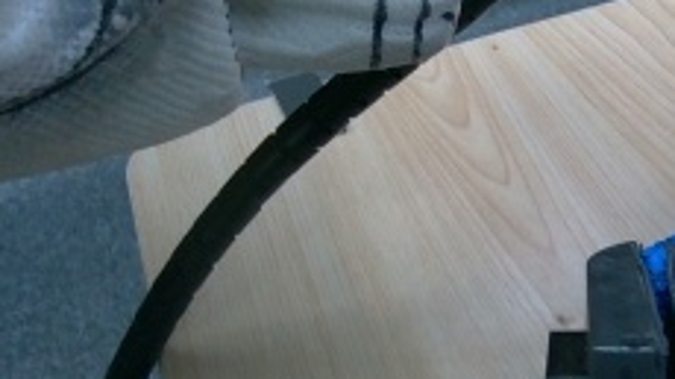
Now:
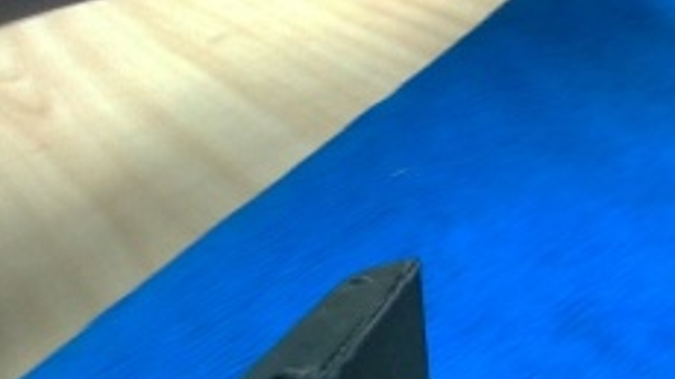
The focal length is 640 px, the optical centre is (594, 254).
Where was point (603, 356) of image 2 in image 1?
out of view
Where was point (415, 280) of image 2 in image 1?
on the gripper
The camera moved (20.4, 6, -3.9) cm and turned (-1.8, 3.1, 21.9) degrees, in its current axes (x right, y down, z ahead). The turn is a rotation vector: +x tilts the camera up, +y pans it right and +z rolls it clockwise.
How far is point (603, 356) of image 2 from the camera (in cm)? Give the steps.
Match in image 1: out of view, so can't triangulate
Depth by eye ≈ 15.6 cm
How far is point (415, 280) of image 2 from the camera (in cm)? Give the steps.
Match in image 1: it moves with the camera, so can't triangulate
Depth by eye ≈ 9.2 cm
